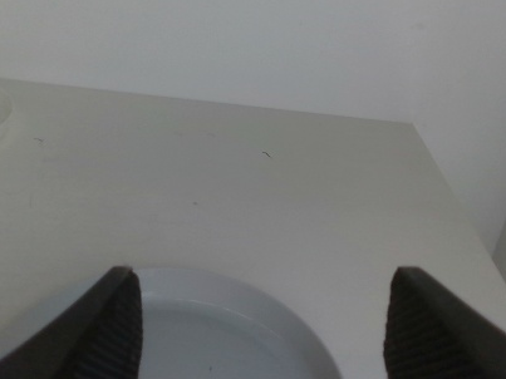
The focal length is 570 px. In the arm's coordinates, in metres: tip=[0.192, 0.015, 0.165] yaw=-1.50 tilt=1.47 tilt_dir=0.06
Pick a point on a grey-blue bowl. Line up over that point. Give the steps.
Grey-blue bowl: pixel (202, 341)
Where the gripper would land: below the picture
Error right in the picture ≈ -0.010 m
Error up in the picture ≈ 0.150 m
Picture right, in the arm's axes = (cos(yaw), sin(yaw)) = (cos(-1.50), sin(-1.50)) = (0.071, -0.997)
Picture up, in the arm's axes = (-sin(yaw), cos(yaw)) = (0.997, 0.071)
Move = error right × picture right + error up × picture up = -0.010 × (0.071, -0.997) + 0.150 × (0.997, 0.071) = (0.149, 0.021) m
New position = tip + move = (0.192, 0.015) + (0.149, 0.021) = (0.341, 0.036) m
Distance to move = √(0.149² + 0.021²) = 0.150 m
Lined up already (within 0.02 m)? 0.150 ≥ 0.02, so no
